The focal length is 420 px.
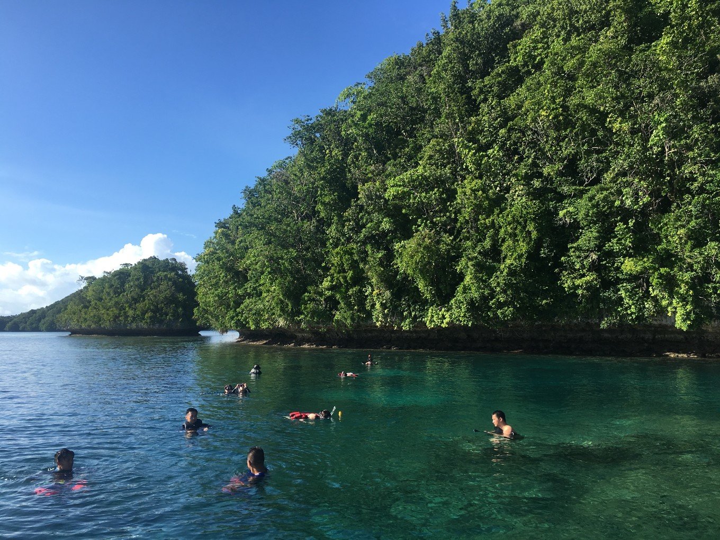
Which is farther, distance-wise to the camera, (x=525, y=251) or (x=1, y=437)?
(x=525, y=251)

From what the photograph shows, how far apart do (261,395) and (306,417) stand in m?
5.70

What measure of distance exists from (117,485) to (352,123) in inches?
1809

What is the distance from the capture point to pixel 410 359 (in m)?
35.4

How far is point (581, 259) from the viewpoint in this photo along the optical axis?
31.4 meters

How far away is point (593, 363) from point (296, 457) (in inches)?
1048

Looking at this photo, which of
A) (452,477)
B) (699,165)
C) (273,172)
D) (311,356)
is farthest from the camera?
(273,172)

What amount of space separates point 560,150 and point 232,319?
46.4 m

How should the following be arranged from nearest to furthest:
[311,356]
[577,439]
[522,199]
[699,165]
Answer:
[577,439] < [699,165] < [522,199] < [311,356]

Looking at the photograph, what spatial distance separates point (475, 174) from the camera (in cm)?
3697

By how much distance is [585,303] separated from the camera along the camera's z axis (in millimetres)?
32000

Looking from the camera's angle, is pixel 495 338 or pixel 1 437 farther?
pixel 495 338

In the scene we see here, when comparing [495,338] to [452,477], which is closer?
[452,477]

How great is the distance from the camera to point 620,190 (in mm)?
30344

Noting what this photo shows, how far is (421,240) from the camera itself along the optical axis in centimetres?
3666

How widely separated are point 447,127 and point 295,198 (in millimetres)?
21176

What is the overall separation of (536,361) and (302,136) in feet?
133

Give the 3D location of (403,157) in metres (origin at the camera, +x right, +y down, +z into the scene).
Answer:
(4.69, -12.23, 45.72)

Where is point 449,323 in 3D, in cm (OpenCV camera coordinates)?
(861, 510, 4034)

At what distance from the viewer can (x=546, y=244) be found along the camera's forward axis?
3322cm

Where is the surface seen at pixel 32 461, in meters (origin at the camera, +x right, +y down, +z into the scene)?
(-9.10, 5.33, 11.69)

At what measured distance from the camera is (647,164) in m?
29.2

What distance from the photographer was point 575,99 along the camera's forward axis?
33.2m
